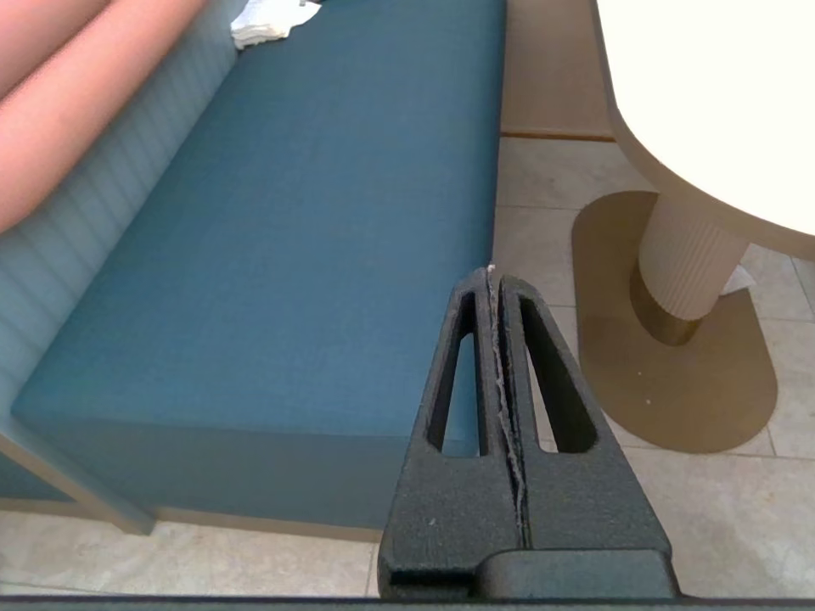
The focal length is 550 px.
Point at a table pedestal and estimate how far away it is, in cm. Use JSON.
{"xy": [685, 383], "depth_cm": 108.7}
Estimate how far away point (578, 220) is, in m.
1.373
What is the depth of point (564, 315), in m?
1.211
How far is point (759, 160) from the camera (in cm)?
37.4
